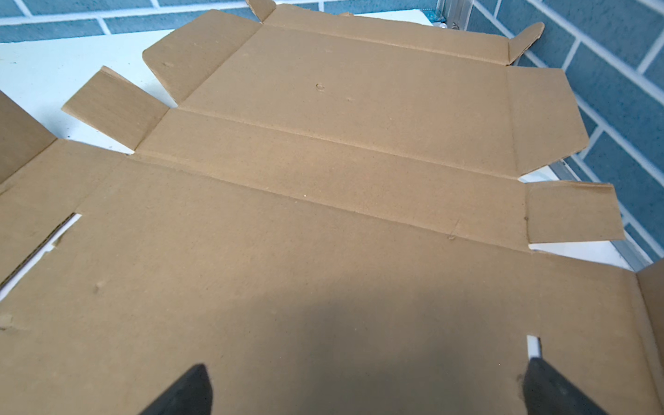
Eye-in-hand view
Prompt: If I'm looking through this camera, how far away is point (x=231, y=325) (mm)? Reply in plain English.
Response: Relative to the camera, point (x=231, y=325) sits at a depth of 170 mm.

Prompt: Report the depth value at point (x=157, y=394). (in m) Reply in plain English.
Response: Along the camera's viewing axis, point (x=157, y=394) is 0.154 m out.

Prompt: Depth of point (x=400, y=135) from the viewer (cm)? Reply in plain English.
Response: Measured from the camera, point (x=400, y=135) is 25.0 cm away.

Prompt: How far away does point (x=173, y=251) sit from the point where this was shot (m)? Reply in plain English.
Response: Point (x=173, y=251) is at a depth of 0.198 m.

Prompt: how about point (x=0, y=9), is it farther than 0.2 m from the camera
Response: Yes

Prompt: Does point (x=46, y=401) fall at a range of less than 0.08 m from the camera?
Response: No

